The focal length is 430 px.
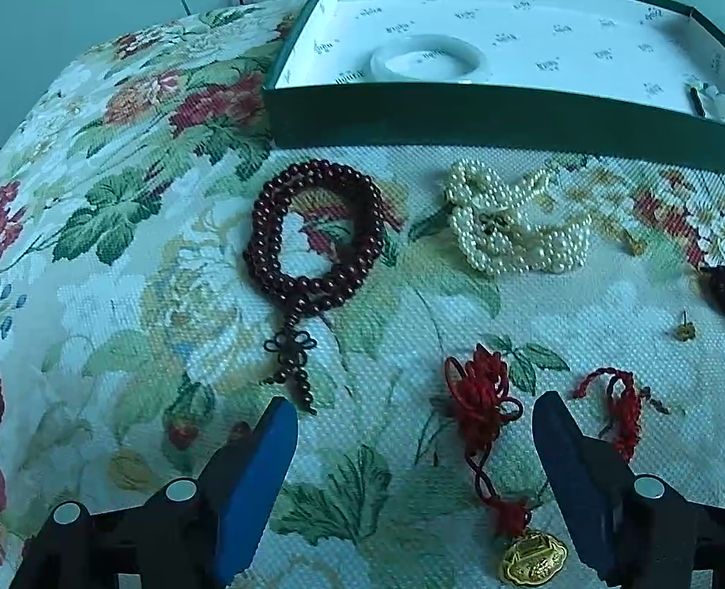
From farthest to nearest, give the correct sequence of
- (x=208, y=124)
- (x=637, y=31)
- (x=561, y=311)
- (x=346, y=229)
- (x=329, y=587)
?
(x=637, y=31) > (x=208, y=124) > (x=346, y=229) > (x=561, y=311) > (x=329, y=587)

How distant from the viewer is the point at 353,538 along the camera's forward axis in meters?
0.114

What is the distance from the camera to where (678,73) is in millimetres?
226

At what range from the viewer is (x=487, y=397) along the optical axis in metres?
0.123

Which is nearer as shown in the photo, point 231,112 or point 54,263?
point 54,263

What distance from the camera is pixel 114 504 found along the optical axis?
123 millimetres

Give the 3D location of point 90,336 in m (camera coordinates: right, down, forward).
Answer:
(-0.120, 0.018, 0.161)

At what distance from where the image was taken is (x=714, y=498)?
98 mm

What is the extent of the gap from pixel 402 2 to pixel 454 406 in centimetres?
31.8

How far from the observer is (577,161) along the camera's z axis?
182 millimetres

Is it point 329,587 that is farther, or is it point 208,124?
point 208,124

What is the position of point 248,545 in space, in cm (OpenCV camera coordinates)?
(-2.5, 5.1, 7.6)

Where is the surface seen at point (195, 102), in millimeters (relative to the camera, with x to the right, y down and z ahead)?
(-110, -121, 241)

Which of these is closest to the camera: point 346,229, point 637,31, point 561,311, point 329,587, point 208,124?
point 329,587

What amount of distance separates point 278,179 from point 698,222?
196 mm

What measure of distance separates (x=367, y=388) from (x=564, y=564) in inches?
3.35

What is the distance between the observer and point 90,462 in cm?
13.2

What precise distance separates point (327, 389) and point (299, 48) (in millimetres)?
192

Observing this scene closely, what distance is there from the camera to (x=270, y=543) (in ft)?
0.377

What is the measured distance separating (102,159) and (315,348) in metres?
0.199

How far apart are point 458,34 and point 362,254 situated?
20.2 centimetres

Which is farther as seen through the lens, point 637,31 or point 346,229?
point 637,31

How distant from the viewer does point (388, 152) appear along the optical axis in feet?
0.635
